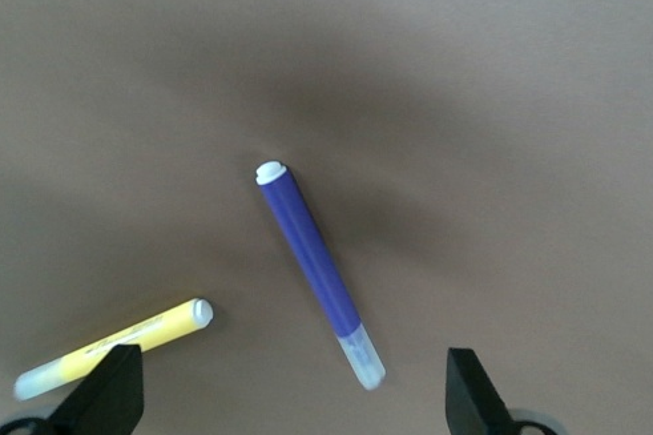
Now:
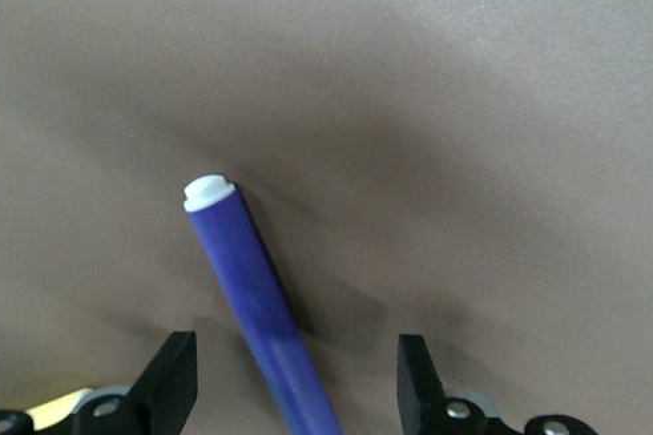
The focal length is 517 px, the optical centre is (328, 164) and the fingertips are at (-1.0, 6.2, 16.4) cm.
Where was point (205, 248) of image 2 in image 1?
[271, 207]
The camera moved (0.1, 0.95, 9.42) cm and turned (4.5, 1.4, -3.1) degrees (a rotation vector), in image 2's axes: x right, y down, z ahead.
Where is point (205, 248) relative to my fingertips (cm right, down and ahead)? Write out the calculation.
In image 1: (271, 207)
Lens distortion: small
Without the rotation = (271, 207) rotated by (-4.5, -1.4, 3.1) degrees = (254, 245)
Parallax in x = 254 - 205 = 49 px
Pixels from centre = 254 - 328 = -74 px
Depth = (focal length × move right - pixels from centre × move ahead) / parallax = (517 × 0.1 - (-74) × 9.42) / 49 = (51.7 - (-697.08)) / 49 = 748.78 / 49 = 15.3 cm
Right of the camera = (x - centre x) × depth / focal length = (205 - 328) × 15.3 / 517 = -3.6 cm
Down from the camera = (y - centre y) × depth / focal length = (248 - 164) × 15.3 / 517 = 2.5 cm
From the fingertips = (right, down, depth) - fingertips = (-3.6, 2.5, 15.3) - (-1.0, 6.2, 16.4) = (-2.6, -3.7, -1.1) cm
Would closing now pinch that exact spot? no
